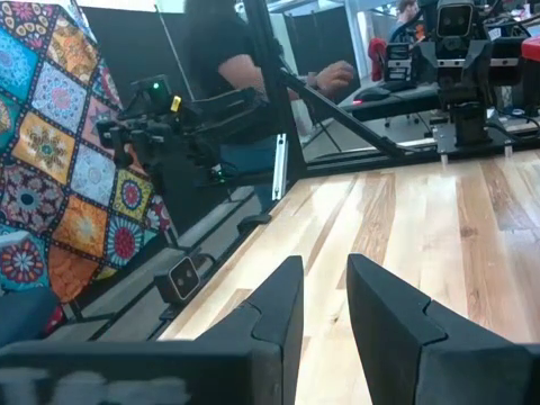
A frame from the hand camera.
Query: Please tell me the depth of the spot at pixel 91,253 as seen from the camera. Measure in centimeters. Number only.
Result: 222.5
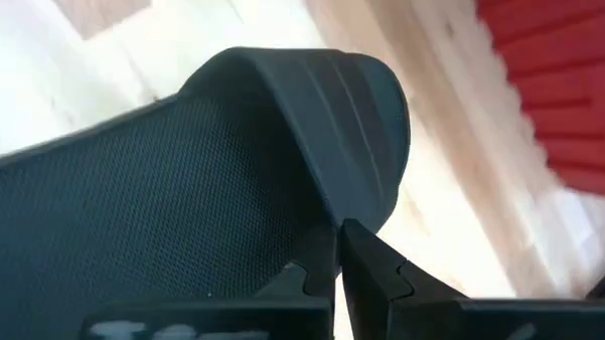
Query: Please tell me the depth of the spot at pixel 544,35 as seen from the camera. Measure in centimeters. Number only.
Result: 23.3
